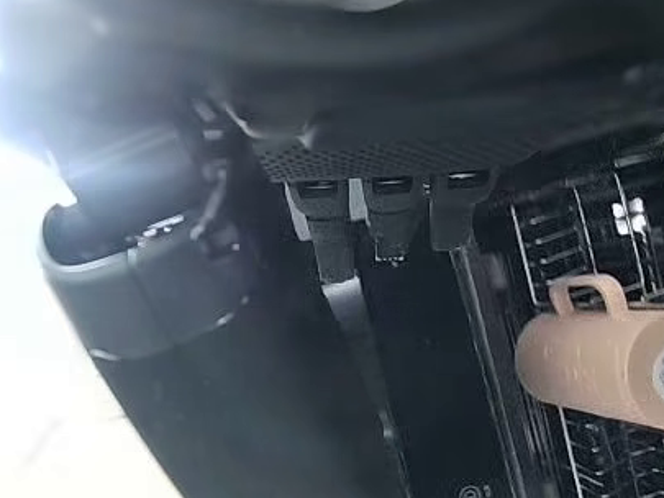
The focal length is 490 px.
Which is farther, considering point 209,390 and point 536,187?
point 536,187

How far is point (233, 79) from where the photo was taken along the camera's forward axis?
0.056m

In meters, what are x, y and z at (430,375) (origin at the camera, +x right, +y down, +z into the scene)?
(0.066, 0.086, 0.326)

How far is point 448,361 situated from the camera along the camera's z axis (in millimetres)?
330

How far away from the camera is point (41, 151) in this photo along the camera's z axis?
2.46 inches

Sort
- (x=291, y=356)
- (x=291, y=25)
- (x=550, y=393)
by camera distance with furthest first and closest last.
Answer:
(x=550, y=393), (x=291, y=356), (x=291, y=25)

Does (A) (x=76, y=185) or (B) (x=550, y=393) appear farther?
(B) (x=550, y=393)

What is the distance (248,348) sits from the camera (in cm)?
6.9

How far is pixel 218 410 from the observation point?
0.071 meters

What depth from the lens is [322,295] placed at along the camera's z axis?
83mm

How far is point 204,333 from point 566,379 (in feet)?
1.153

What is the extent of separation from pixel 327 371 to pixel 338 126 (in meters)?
0.038

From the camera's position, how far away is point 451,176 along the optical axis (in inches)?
4.23

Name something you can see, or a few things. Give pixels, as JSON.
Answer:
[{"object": "beige mug", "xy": [620, 366]}]

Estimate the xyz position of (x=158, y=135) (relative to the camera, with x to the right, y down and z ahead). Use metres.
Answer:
(-0.021, -0.013, 0.061)

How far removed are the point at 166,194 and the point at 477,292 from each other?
0.303 m

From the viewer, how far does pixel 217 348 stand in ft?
0.223
